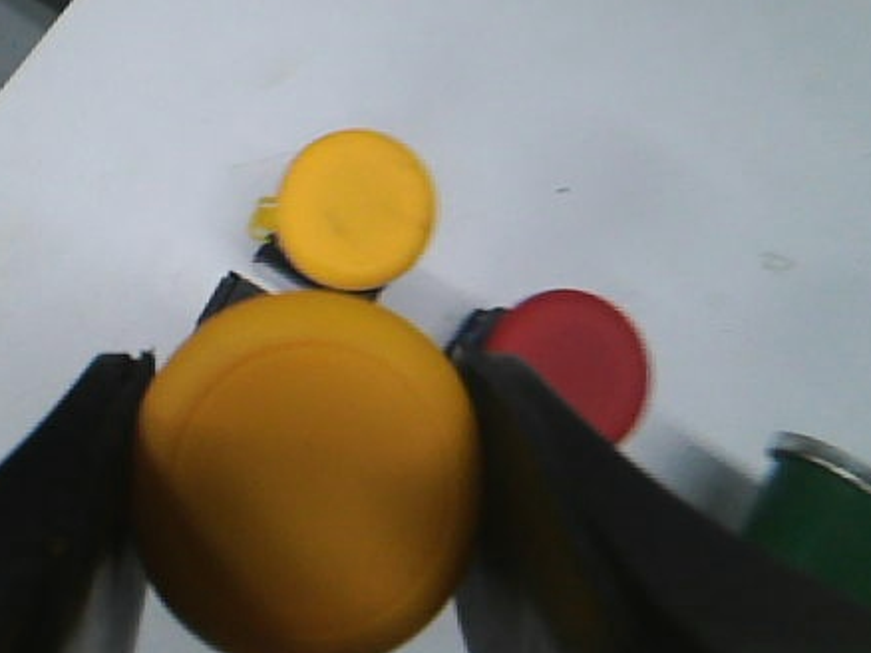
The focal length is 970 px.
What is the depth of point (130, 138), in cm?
29.9
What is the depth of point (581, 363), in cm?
21.8
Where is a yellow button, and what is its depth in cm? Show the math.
Pixel: (307, 472)
Endpoints: (134, 480), (478, 480)
Size in pixels = 478 − 134 = 344 px
Actual size ≈ 3.7 cm
Distance = focal length × actual size ÷ size in pixels = 970 × 3.7 ÷ 344 = 10.4 cm
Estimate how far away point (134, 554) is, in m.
0.107
